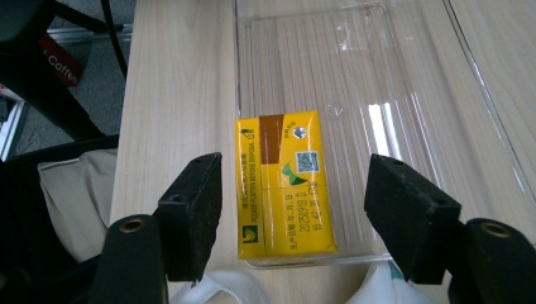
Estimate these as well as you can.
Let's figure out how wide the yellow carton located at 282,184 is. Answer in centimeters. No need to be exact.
Roughly 4 cm.

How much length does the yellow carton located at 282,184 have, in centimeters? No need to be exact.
Approximately 6 cm.

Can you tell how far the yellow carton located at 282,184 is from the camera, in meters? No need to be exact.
It's roughly 0.12 m from the lens.

